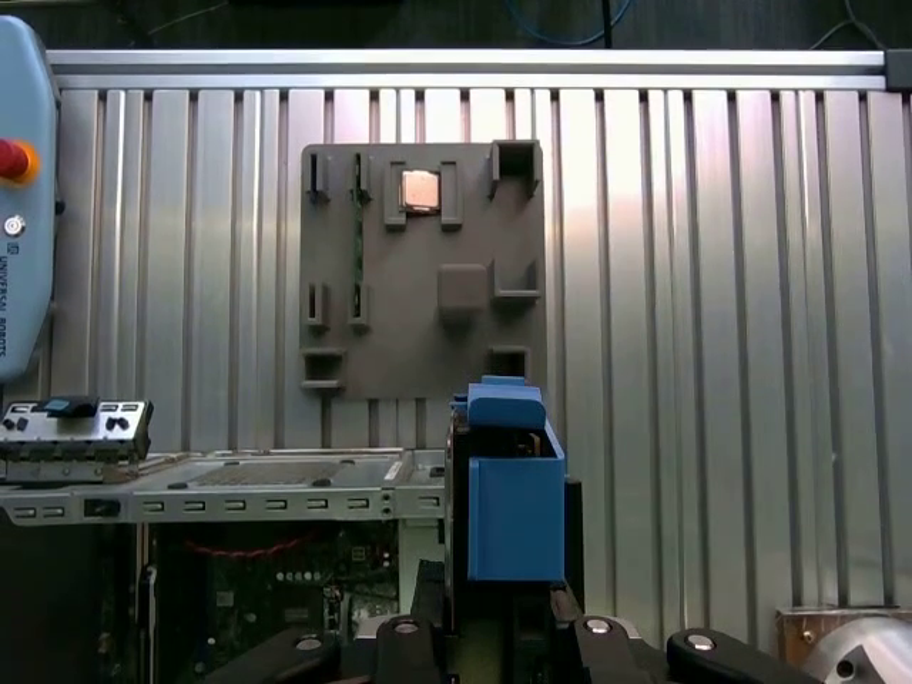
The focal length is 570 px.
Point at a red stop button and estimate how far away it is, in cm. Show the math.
Location: (14, 156)
Edge pixels: (15, 141), (15, 180)
Apparent size = 180 - 141 = 39 px
Physical size ≈ 2.9 cm
Distance = focal length · physical size / apparent size = 570 · 2.9 / 39 = 42.4 cm
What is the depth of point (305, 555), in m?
0.45
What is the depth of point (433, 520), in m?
0.31
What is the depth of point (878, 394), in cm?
48.3
